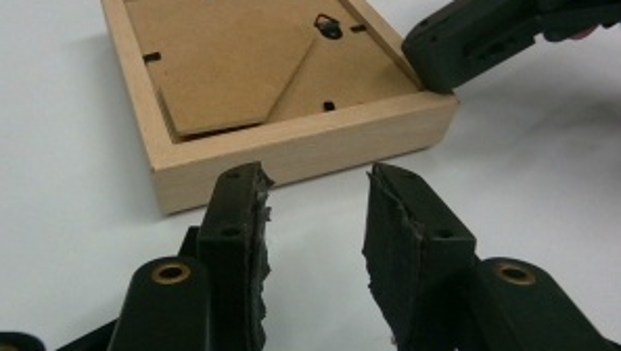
Comparing how far pixel (11, 343) and pixel (172, 157) are from the camera, the farther is pixel (172, 157).
Between pixel (423, 113) and pixel (11, 343), the distance is 6.1 in.
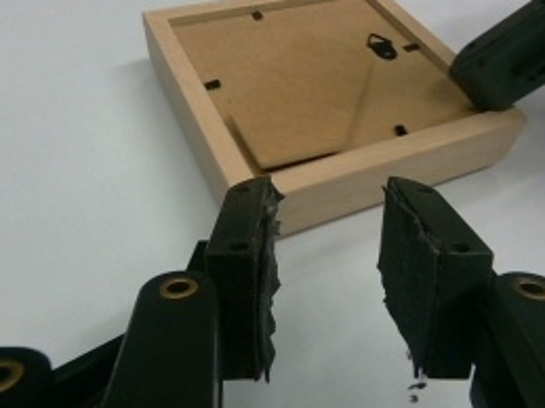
Comparing how far pixel (400, 26) and pixel (102, 280) are from the camera, the farther is pixel (400, 26).
Between pixel (501, 45) and pixel (45, 322), the distance is 7.0 in.
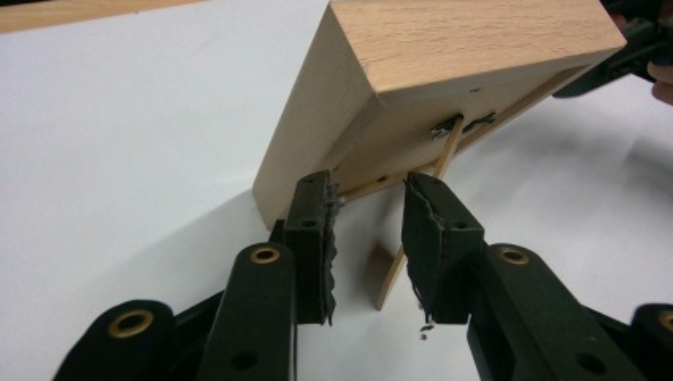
Comparing how far pixel (224, 69) and pixel (53, 332) are from the camera, the farther is pixel (224, 69).
Between pixel (510, 232) and pixel (53, 332), the distance is 8.9 in.
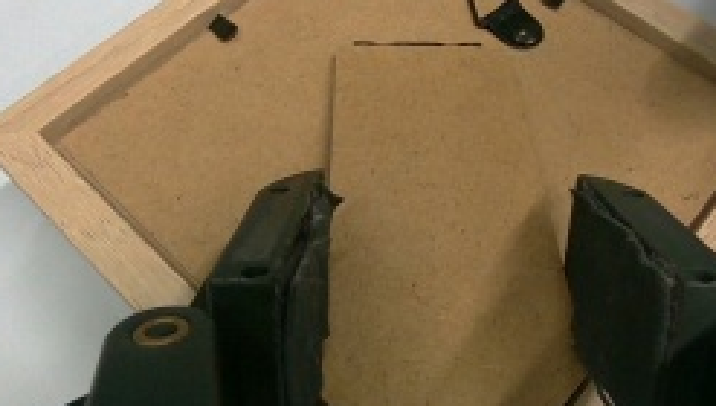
Comparing how far pixel (505, 358) and pixel (650, 44) are from the camera, the farther is pixel (650, 44).
Between pixel (505, 358) and pixel (560, 71), the distance is 2.4 in.
